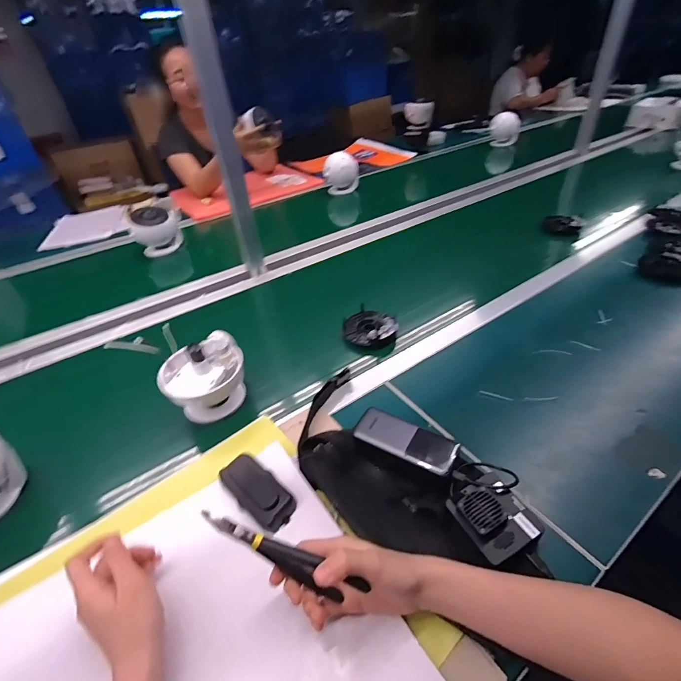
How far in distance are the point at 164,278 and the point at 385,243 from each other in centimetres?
127.3

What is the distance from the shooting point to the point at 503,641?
327 mm

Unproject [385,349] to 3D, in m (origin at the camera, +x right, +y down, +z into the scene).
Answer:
(0.083, 0.016, 0.697)

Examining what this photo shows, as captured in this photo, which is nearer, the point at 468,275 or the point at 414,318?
the point at 468,275

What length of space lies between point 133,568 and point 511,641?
34.9 centimetres

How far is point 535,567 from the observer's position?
377 mm

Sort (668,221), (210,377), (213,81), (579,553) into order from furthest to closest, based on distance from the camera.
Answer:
(668,221) > (213,81) > (210,377) > (579,553)

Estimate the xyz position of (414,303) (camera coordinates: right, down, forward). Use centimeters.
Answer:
(42.8, -22.1, 215.6)

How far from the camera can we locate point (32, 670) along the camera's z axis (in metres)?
0.399

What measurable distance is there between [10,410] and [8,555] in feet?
0.656

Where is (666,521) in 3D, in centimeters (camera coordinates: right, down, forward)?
(77.5, 42.9, 88.0)

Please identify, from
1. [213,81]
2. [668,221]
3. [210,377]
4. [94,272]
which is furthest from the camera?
[94,272]

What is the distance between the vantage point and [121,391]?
67.9cm

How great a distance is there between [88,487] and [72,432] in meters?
0.093

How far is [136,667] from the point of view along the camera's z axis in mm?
320

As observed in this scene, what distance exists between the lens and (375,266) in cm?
212.4

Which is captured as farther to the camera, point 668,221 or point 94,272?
point 94,272

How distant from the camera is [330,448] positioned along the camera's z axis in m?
0.487

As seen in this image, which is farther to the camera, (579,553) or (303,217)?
(303,217)

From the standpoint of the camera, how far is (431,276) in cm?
205.5

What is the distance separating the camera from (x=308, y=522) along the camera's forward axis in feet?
1.448

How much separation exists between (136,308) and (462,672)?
0.864m

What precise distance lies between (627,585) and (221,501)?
1.208 metres
